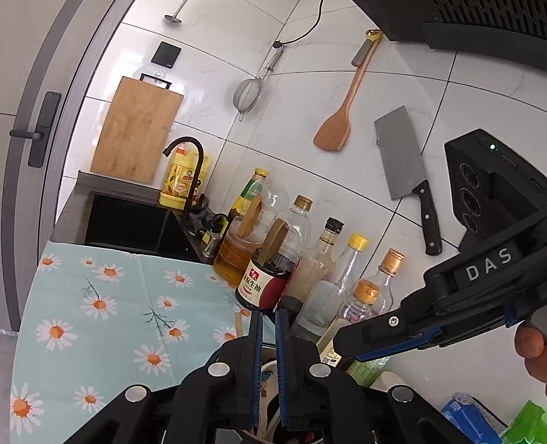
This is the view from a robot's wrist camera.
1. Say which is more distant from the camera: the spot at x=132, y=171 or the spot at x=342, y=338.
The spot at x=132, y=171.
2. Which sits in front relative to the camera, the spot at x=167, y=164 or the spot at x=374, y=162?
The spot at x=374, y=162.
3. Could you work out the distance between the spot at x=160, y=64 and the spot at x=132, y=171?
About 16.2 inches.
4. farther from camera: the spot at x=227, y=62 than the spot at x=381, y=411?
Yes.
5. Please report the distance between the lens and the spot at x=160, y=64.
About 30.6 inches.
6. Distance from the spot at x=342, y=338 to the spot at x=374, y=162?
About 17.3 inches.
